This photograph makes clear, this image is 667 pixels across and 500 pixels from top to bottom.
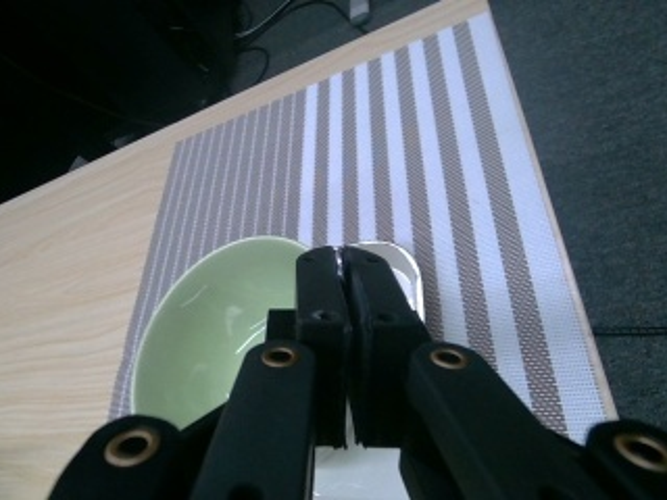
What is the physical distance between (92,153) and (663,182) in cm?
170.0

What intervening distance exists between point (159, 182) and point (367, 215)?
23.9cm

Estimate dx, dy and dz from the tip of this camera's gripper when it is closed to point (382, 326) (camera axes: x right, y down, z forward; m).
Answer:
(0.010, 0.006, -0.037)

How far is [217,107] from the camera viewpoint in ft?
1.474

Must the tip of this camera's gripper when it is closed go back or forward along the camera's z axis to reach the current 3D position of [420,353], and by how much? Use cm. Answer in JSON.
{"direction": "back", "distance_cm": 4.0}

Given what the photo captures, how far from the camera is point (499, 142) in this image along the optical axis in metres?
0.283

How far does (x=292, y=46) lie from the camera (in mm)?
1774

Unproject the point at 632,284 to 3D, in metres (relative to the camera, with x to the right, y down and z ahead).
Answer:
(0.533, 0.062, 0.860)

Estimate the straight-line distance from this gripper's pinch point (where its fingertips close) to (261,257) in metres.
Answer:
0.130

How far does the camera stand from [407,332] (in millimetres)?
76

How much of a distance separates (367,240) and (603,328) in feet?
2.416

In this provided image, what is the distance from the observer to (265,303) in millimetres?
255

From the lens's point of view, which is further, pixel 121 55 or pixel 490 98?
pixel 121 55

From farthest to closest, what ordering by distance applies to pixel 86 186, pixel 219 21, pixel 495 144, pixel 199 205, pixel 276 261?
pixel 219 21
pixel 86 186
pixel 199 205
pixel 495 144
pixel 276 261

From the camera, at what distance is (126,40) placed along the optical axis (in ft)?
4.622

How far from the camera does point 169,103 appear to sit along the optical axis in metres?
1.667

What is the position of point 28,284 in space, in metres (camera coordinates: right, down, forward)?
(-0.325, 0.037, 0.453)

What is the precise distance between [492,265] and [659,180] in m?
0.873

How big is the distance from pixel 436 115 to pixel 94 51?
4.797ft

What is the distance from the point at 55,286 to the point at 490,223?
40.4 centimetres

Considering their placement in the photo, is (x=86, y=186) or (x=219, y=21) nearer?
(x=86, y=186)

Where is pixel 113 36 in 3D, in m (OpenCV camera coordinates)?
(-0.700, -0.682, 1.378)

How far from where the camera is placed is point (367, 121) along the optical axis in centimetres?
34.2

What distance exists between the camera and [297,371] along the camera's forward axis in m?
0.066

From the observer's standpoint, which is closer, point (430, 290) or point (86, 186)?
point (430, 290)

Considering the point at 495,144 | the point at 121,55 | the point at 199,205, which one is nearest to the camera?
the point at 495,144

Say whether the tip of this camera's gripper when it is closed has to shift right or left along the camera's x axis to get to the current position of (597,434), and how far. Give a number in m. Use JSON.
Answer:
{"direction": "right", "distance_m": 0.034}
